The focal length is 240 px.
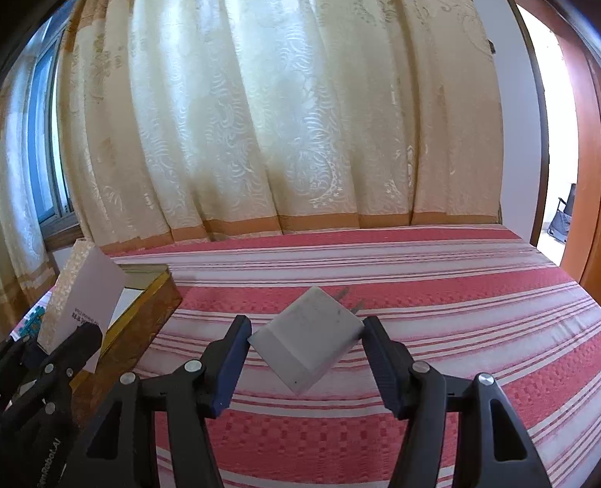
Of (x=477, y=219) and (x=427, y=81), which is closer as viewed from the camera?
(x=427, y=81)

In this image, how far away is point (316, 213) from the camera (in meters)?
0.45

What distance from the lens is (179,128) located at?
0.40 meters

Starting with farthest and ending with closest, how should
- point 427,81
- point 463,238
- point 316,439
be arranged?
point 463,238 → point 427,81 → point 316,439

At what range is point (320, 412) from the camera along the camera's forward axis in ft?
0.45

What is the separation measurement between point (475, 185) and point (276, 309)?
0.47 m

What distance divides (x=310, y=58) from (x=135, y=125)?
362mm

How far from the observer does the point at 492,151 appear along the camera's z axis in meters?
0.34

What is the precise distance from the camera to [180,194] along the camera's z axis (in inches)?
16.64

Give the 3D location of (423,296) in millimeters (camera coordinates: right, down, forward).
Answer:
(144, 59, 243)

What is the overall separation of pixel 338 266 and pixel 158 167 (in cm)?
38.3

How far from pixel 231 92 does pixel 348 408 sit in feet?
1.48

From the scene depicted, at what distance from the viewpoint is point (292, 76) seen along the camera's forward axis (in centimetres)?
32.4

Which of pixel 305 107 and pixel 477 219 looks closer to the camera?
pixel 305 107

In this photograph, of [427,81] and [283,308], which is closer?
[283,308]

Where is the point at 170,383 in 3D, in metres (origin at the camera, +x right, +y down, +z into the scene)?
(-0.044, 0.046, 0.060)

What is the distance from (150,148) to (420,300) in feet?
1.66

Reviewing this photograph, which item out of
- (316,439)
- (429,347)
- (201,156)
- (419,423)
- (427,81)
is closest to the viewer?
(419,423)

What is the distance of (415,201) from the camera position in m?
0.42

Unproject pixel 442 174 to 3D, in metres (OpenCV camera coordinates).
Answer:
(0.272, -0.140, 0.383)

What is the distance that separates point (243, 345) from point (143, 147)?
0.45 metres

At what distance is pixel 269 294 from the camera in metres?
0.28

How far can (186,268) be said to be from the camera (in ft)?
1.22
